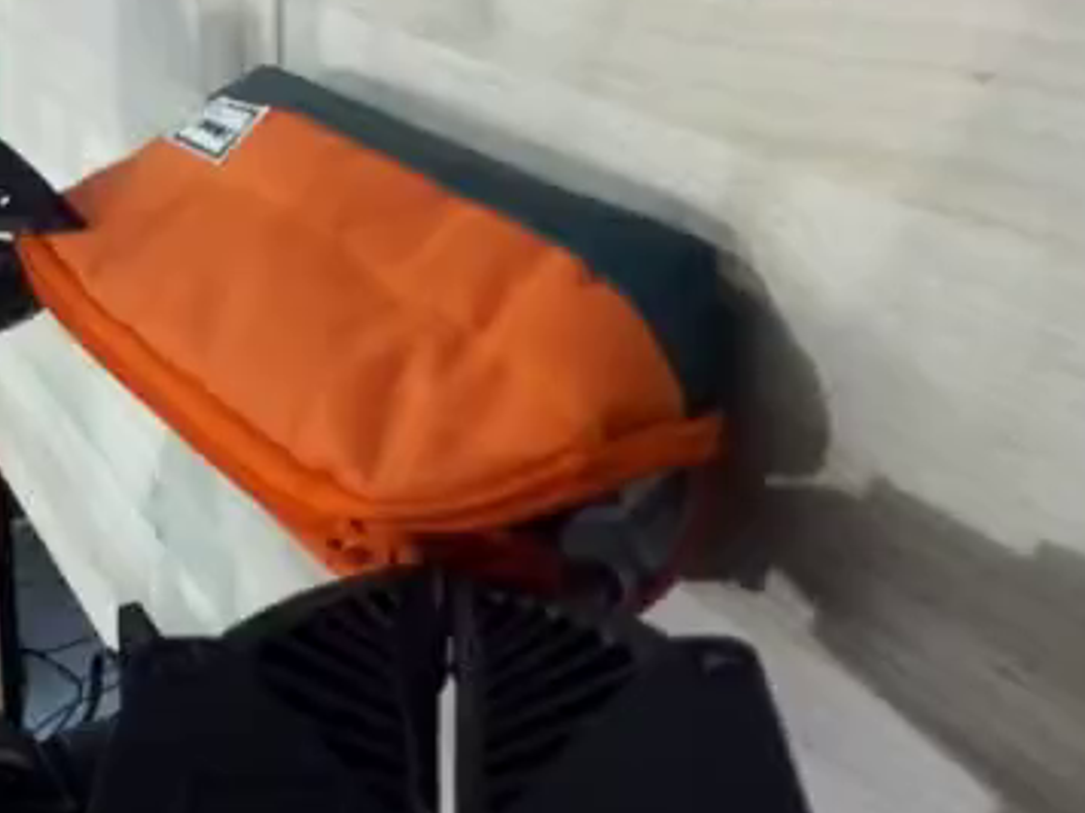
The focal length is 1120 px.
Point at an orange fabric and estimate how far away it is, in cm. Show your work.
Position in the image: (385, 354)
Edge pixels: (245, 489), (487, 207)
Size in pixels = √((487 - 245)² + (489 - 207)²) = 372 px
Real size ≈ 7.8 cm
Depth = focal length × real size / size in pixels = 1120 × 7.8 / 372 = 23.5 cm
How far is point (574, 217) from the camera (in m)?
0.230
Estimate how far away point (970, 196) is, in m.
0.185
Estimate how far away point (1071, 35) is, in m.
0.168
